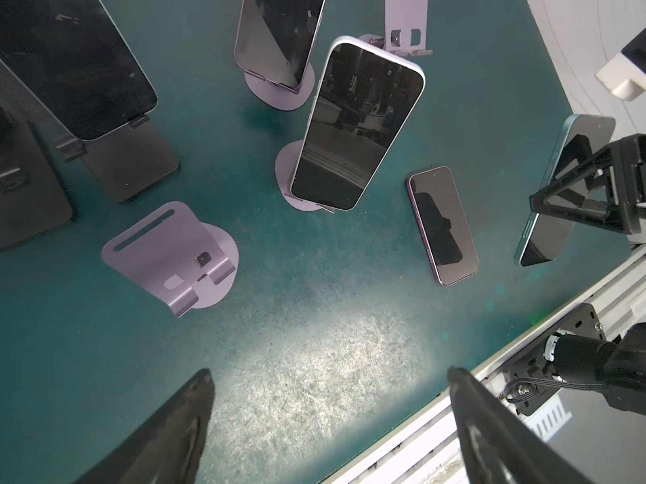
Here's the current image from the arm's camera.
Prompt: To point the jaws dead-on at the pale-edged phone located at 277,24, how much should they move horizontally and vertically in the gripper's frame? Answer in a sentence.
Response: Aligning the claw with the pale-edged phone located at 277,24 in the end effector's frame takes 4.7 cm left and 13.8 cm up.

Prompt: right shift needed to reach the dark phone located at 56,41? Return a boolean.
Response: false

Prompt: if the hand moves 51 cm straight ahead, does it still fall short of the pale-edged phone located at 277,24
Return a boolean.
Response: false

